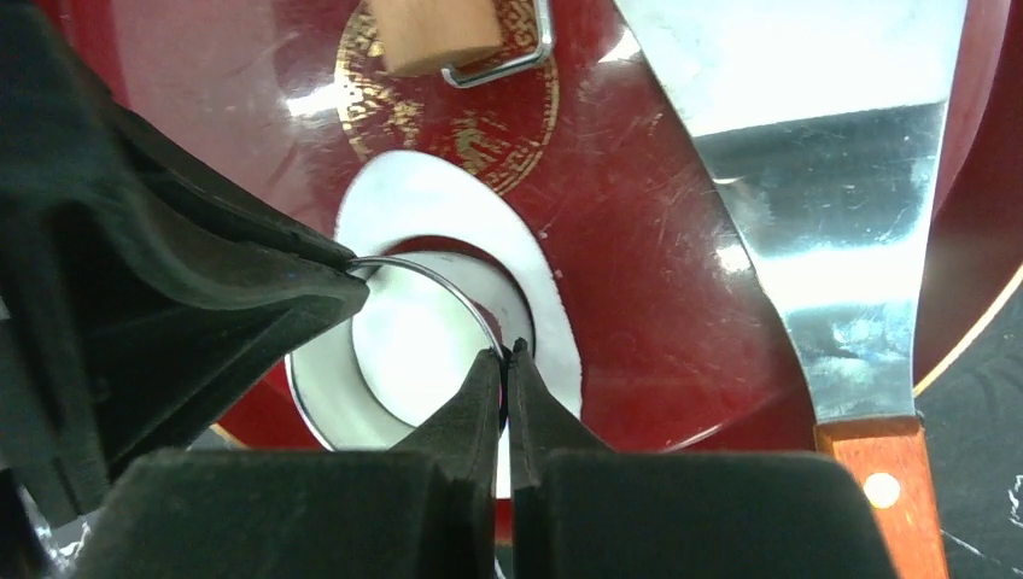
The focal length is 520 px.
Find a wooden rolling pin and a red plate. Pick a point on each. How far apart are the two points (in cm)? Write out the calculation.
Wooden rolling pin: at (438, 33), depth ~ 12.3 cm
Red plate: at (250, 75), depth ~ 17.1 cm
Offset in the image plane ~ 7.0 cm
Depth offset = 17.1 - 12.3 = 4.8 cm
Total distance = sqrt(offset in the image plane**2 + depth offset**2) = sqrt(7.0**2 + 4.8**2) = 8.5 cm
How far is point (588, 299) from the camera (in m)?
0.17
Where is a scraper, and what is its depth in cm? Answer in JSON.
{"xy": [804, 81], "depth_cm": 12.7}
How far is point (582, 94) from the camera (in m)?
0.15
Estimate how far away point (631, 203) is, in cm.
15.5
